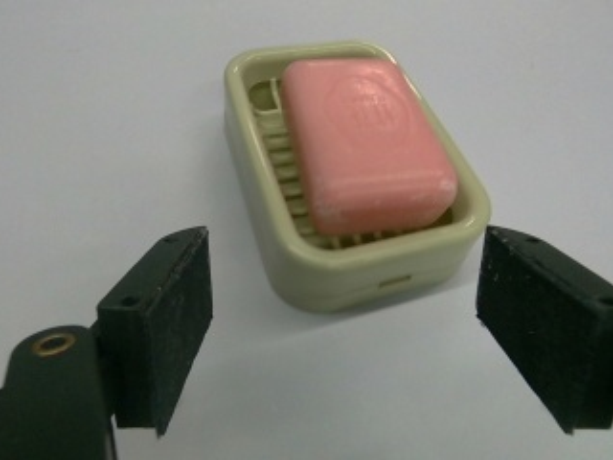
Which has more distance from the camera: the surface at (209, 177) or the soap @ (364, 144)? surface at (209, 177)
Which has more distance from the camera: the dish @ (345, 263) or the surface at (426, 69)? surface at (426, 69)
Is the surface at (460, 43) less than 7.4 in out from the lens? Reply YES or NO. NO
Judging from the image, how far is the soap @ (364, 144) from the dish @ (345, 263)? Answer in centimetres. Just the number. 4
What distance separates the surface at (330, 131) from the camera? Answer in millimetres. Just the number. 149
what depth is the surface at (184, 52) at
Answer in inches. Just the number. 9
